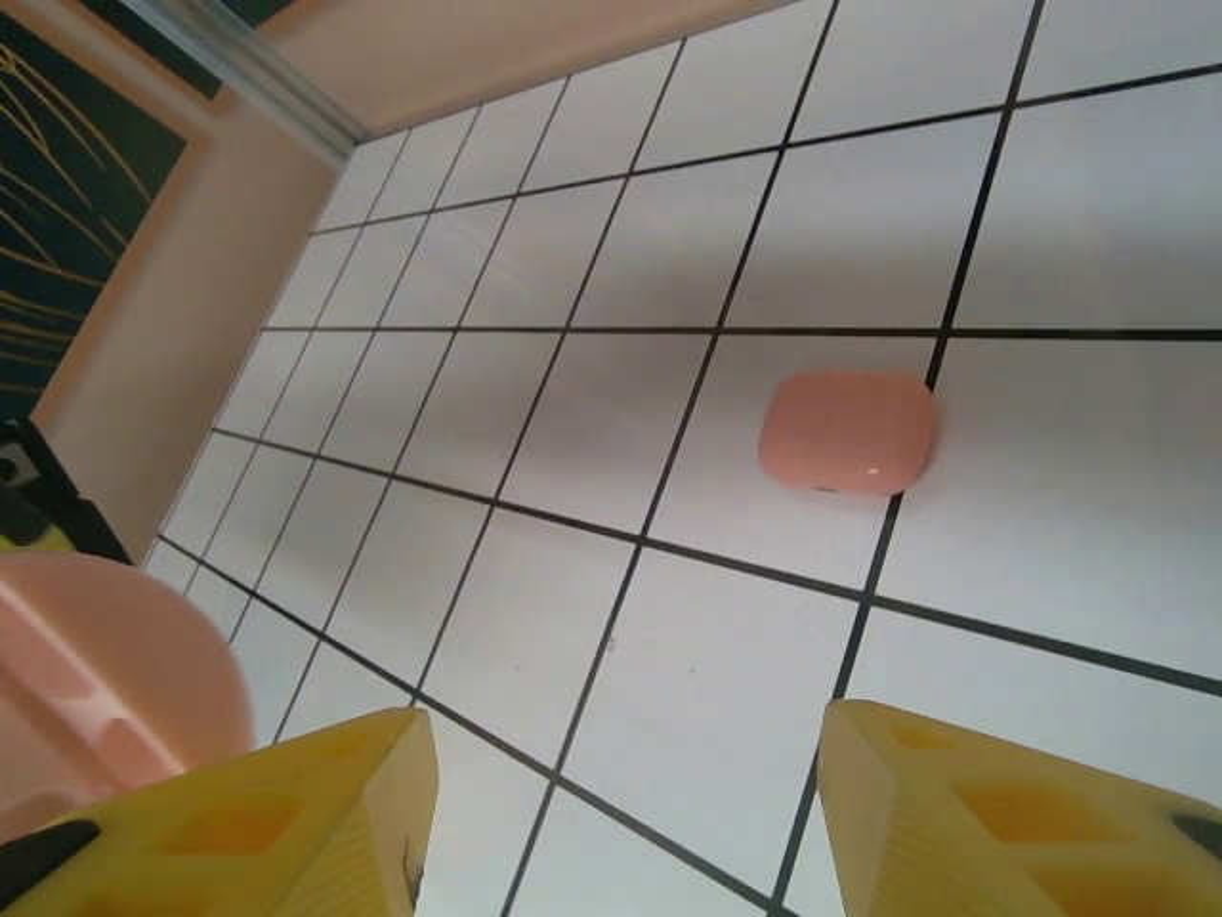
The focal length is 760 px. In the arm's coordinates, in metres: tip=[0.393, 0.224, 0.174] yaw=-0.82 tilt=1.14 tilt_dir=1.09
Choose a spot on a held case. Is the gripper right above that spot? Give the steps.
Held case: at (96, 669)
Where the gripper would land: (974, 847)
Gap right in the picture ≈ -0.041 m
Gap up in the picture ≈ 0.005 m
Picture right, in the arm's axes = (cos(yaw), sin(yaw)) = (cos(-0.82), sin(-0.82)) = (0.682, -0.731)
Picture up, in the arm's axes = (-sin(yaw), cos(yaw)) = (0.731, 0.682)
Move = gap right * picture right + gap up * picture up = -0.041 * (0.682, -0.731) + 0.005 * (0.731, 0.682) = (-0.024, 0.033) m
Goal = tip + move = (0.393, 0.224) + (-0.024, 0.033) = (0.369, 0.257) m
Distance to move = sqrt((-0.024)^2 + 0.033^2) = 0.041 m
Lined up (within 0.02 m)? 0.041 >= 0.02, so no
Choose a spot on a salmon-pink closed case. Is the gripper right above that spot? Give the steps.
Salmon-pink closed case: at (850, 432)
Where the gripper would land: (974, 847)
Gap right in the picture ≈ -0.002 m
Gap up in the picture ≈ 0.124 m
Picture right, in the arm's axes = (cos(yaw), sin(yaw)) = (cos(-0.82), sin(-0.82)) = (0.682, -0.731)
Picture up, in the arm's axes = (-sin(yaw), cos(yaw)) = (0.731, 0.682)
Move = gap right * picture right + gap up * picture up = -0.002 * (0.682, -0.731) + 0.124 * (0.731, 0.682) = (0.089, 0.086) m
Goal = tip + move = (0.393, 0.224) + (0.089, 0.086) = (0.482, 0.310) m
Distance to move = sqrt(0.089^2 + 0.086^2) = 0.124 m
Lined up (within 0.02 m)? 0.124 >= 0.02, so no
